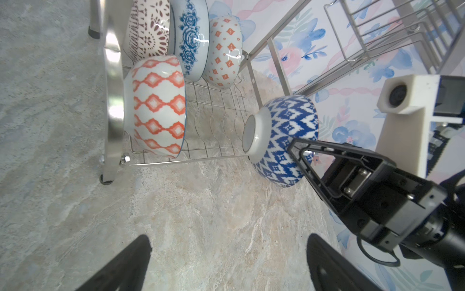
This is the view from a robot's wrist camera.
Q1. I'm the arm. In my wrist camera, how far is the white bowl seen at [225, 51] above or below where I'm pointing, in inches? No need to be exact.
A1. up 4 inches

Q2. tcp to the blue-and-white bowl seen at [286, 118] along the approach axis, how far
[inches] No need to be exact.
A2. 4 inches

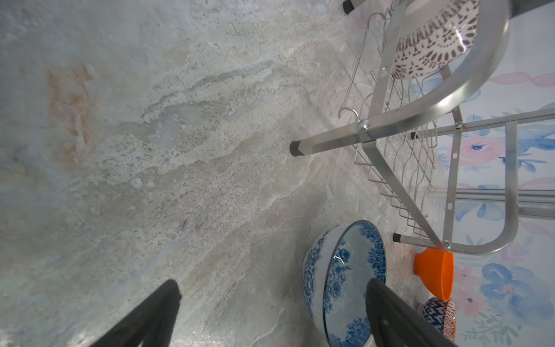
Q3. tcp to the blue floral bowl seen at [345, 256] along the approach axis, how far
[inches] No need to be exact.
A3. 4 inches

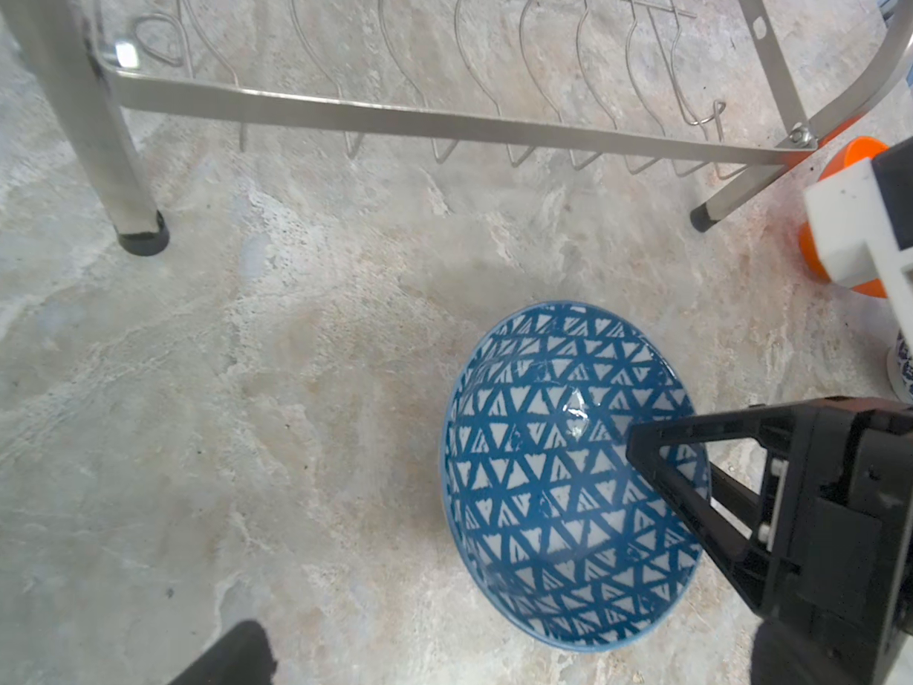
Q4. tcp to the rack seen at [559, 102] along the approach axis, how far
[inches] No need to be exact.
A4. 11 inches

